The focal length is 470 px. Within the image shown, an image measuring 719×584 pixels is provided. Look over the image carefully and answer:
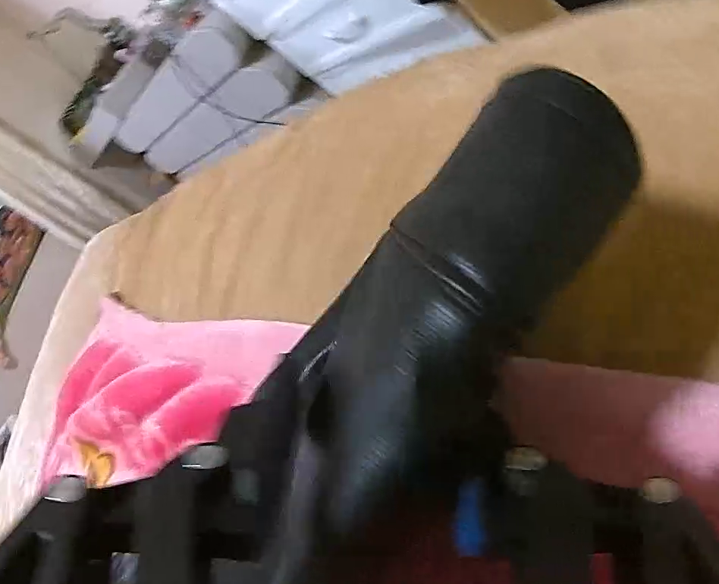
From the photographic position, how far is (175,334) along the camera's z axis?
33.2 cm

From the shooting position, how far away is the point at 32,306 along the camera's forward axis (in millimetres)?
2257

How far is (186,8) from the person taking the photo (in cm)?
120.5

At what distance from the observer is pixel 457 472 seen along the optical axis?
0.091 meters

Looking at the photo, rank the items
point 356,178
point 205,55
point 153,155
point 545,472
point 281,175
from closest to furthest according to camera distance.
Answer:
1. point 545,472
2. point 356,178
3. point 281,175
4. point 205,55
5. point 153,155

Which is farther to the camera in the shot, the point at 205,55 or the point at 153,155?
the point at 153,155

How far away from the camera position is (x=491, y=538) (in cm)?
7.3

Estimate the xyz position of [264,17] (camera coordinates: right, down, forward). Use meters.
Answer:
(-0.253, -0.715, 1.052)

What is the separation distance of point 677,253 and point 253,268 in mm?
248

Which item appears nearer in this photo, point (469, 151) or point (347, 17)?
point (469, 151)

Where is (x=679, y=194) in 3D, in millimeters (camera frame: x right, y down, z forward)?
(104, -30, 123)

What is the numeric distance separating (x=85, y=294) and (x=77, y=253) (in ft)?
5.977

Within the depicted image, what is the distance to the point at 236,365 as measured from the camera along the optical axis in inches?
9.78

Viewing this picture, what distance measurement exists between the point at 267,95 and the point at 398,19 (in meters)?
0.500

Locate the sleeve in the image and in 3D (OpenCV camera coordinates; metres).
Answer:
(485, 271), at (0.023, -0.003, 0.082)

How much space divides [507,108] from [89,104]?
9.447 ft

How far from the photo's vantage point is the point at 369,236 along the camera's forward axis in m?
0.225

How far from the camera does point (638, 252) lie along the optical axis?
0.129 metres
